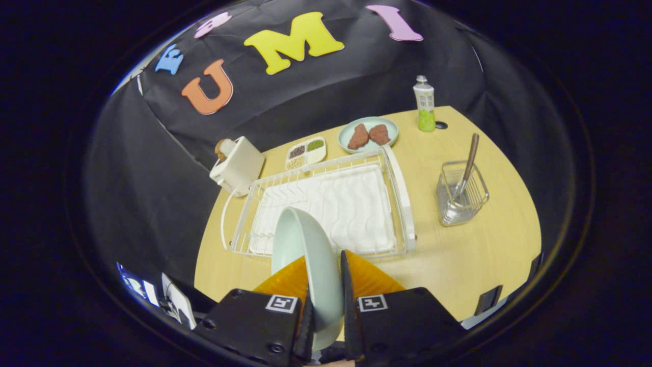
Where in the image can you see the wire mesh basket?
(461,196)

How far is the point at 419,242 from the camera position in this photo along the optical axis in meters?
0.263

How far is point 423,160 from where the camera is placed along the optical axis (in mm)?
375

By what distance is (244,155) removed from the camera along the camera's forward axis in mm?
538

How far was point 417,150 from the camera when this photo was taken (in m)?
0.404

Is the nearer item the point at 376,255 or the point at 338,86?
the point at 376,255

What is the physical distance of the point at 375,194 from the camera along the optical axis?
1.172ft

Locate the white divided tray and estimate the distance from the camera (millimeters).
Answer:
(304, 152), 591 millimeters

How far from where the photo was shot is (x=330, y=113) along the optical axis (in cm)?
67.0

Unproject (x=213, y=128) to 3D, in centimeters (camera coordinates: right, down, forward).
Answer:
(-63.2, -36.3, 65.4)

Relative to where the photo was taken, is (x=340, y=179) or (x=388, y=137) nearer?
(x=340, y=179)

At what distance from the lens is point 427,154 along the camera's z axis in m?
0.381

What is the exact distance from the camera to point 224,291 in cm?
32.9

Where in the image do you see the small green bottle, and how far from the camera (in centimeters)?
(424,107), 36.0 centimeters

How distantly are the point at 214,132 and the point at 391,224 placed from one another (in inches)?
37.39

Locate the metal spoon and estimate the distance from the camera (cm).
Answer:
(469, 165), 19.4 cm

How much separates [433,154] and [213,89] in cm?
93.6

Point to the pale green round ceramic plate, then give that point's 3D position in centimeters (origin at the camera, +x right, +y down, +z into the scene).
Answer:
(308,253), at (-1.4, 5.0, 10.0)

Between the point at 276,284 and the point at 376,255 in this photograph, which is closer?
the point at 276,284

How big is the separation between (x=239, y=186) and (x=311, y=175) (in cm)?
26.4

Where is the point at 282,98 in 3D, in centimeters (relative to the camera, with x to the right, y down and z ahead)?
(-21.1, -44.2, 59.4)

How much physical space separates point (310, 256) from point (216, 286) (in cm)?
58.2
